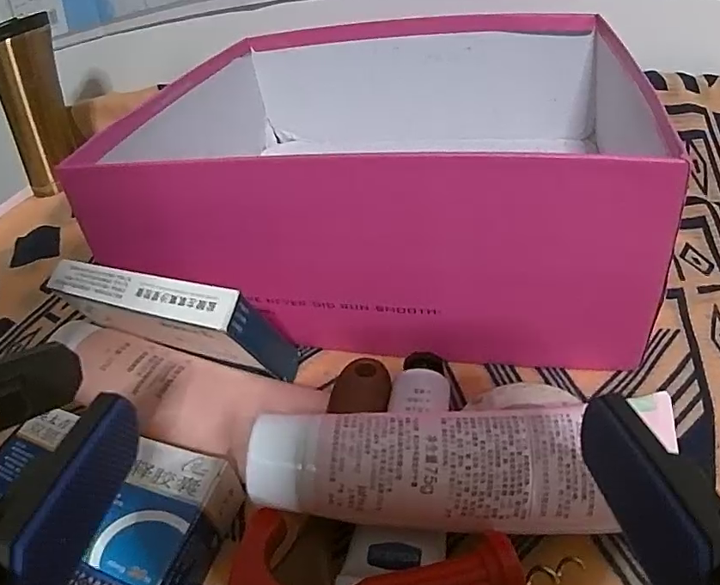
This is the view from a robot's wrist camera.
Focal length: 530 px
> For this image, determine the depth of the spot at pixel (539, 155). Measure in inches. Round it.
approximately 6 in
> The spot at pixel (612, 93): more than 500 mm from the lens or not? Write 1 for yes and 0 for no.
0
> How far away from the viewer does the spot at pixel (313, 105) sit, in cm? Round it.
approximately 43 cm
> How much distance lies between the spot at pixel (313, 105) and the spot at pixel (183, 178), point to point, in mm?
approximately 242 mm
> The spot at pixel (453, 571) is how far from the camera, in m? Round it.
approximately 0.14 m
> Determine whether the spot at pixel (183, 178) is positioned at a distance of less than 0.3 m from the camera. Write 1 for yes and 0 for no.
1
